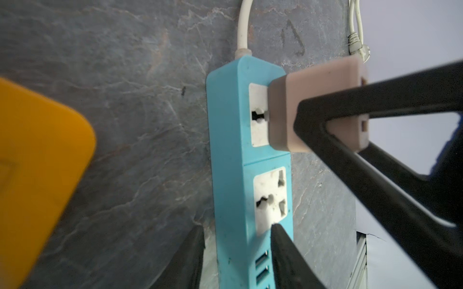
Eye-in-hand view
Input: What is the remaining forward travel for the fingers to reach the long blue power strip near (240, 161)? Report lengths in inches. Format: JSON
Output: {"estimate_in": 0.5}
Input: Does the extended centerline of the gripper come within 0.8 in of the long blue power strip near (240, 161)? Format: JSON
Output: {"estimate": false}
